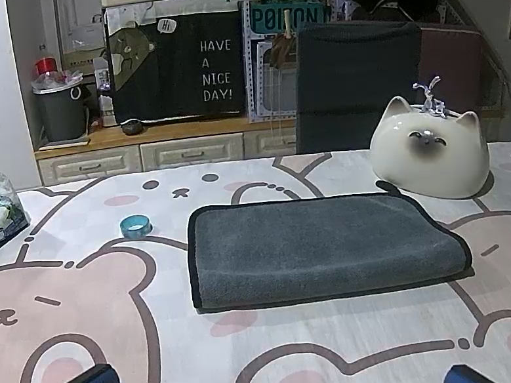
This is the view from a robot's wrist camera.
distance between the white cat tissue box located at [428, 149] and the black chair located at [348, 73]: 0.778 metres
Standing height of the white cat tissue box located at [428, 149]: 0.106 metres
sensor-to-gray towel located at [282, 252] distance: 0.540 metres
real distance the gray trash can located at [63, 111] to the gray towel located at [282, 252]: 1.954 metres
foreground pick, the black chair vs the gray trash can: The black chair
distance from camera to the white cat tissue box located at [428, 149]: 0.635 metres
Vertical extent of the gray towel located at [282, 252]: 0.030 metres
